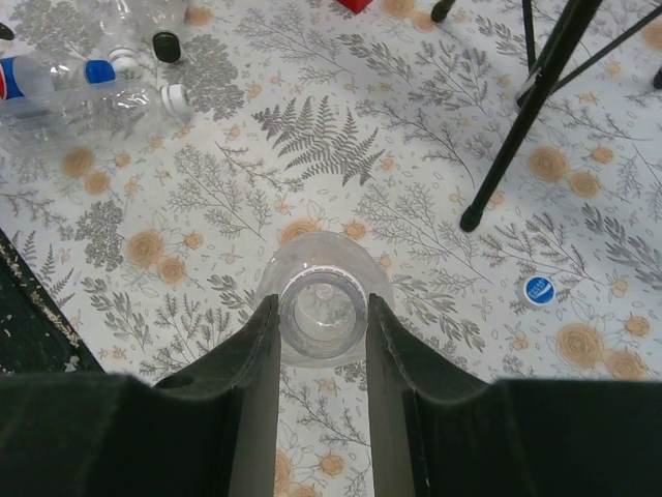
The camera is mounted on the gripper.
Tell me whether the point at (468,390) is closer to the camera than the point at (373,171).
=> yes
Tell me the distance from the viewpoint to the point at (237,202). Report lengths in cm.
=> approximately 43.9 cm
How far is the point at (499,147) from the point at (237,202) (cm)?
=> approximately 28.4 cm
